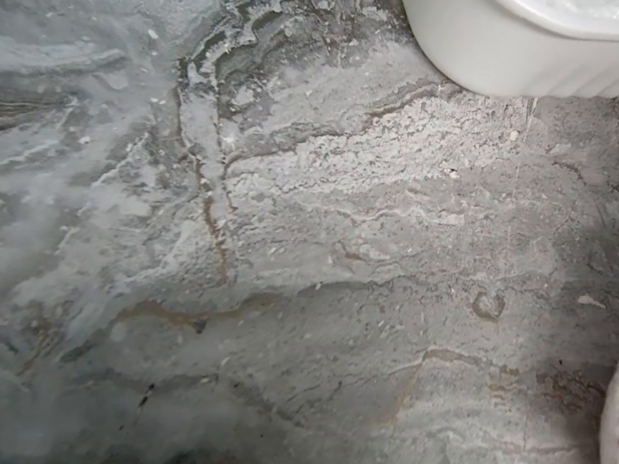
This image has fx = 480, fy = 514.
Question: Point (393, 196) — depth?
Answer: around 188 mm

Question: For this image, determine the depth of point (217, 433).
Answer: around 157 mm

Question: For the log: distance between point (393, 196) and point (162, 286)?
Answer: around 84 mm

Question: Range to point (39, 308)?
Answer: around 163 mm

